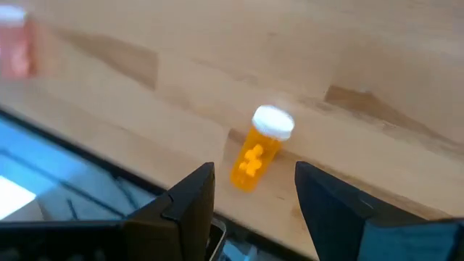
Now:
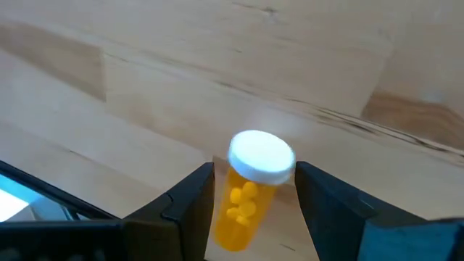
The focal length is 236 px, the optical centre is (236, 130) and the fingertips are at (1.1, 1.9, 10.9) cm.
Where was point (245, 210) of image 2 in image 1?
[253, 165]
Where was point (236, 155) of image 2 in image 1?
[257, 120]
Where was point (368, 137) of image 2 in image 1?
[329, 113]
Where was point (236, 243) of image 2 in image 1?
[244, 185]
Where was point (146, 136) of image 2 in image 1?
[183, 115]
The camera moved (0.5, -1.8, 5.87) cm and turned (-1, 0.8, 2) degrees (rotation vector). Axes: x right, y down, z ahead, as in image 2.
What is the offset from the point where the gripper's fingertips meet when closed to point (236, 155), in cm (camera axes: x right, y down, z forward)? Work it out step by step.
Match in image 1: (257, 120)
Lens distortion: small
Without the rotation = (257, 120) rotated by (1, -0.8, -2) degrees = (253, 115)
Parallax in y = 115 - 155 = -40 px
Pixels from centre = 115 - 130 = -15 px
Depth = (focal length * move down - pixels from centre * move ahead) / parallax = (236 * (-1.8) - (-15) * 5.87) / (-40) = (-424.8 - (-88.05)) / (-40) = -336.75 / (-40) = 8.4 cm
Right of the camera = (x - centre x) * depth / focal length = (236 - 236) * 8.4 / 236 = 0.0 cm
Down from the camera = (y - centre y) * depth / focal length = (155 - 130) * 8.4 / 236 = 0.9 cm
From the fingertips = (right, down, depth) - fingertips = (0.0, 0.9, 8.4) - (1.1, 1.9, 10.9) = (-1.1, -1.0, -2.5) cm
Between the fingers? maybe
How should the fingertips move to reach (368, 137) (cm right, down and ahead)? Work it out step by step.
Match in image 1: (329, 113)
Lens distortion: small
Without the rotation = (329, 113) rotated by (1, -0.8, -2) degrees = (325, 106)
Parallax in x = 325 - 368 = -43 px
Pixels from centre = 325 - 236 = 89 px
Depth = (focal length * move right - pixels from centre * move ahead) / parallax = (236 * 0.5 - 89 * 5.87) / (-43) = (118 - 522.43) / (-43) = -404.43 / (-43) = 9.4 cm
Right of the camera = (x - centre x) * depth / focal length = (368 - 236) * 9.4 / 236 = 5.3 cm
Down from the camera = (y - centre y) * depth / focal length = (137 - 130) * 9.4 / 236 = 0.3 cm
From the fingertips = (right, down, depth) - fingertips = (5.3, 0.3, 9.4) - (1.1, 1.9, 10.9) = (4.2, -1.6, -1.5) cm
Between the fingers? no
